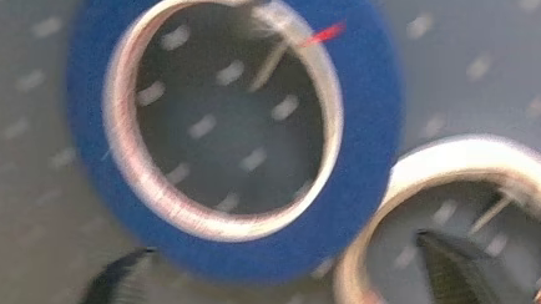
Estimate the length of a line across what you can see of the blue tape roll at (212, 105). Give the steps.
True span: about 14.8 cm
Endpoints: (67, 105), (402, 105)
Apparent span = 402 - 67 = 335 px
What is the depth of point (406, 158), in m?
0.211
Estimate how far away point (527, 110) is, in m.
0.196
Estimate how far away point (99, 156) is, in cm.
23.5
